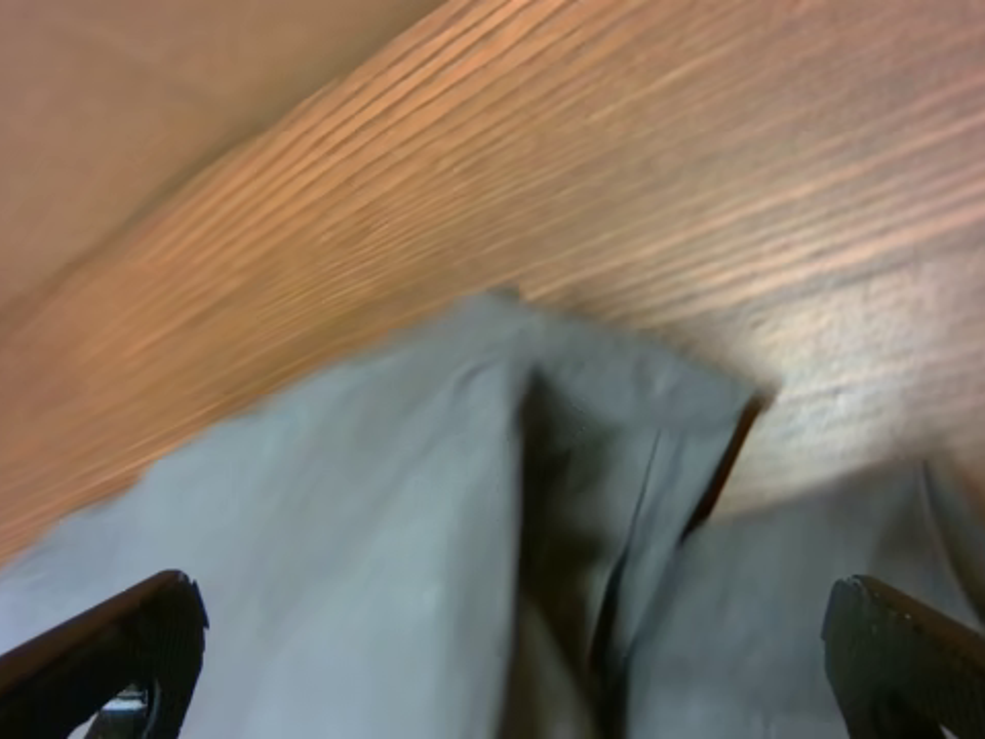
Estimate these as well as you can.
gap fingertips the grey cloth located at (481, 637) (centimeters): 7
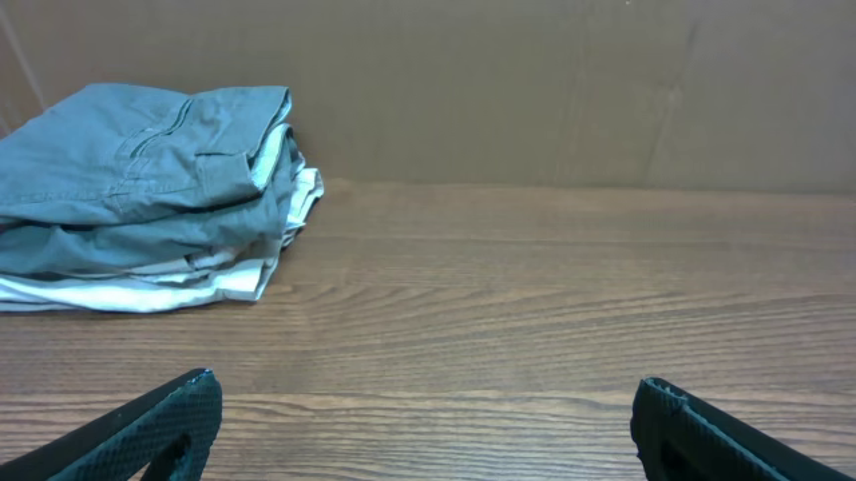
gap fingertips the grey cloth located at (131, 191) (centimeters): 33
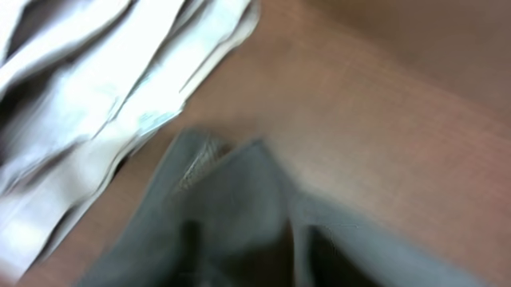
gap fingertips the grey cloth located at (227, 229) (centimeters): 9
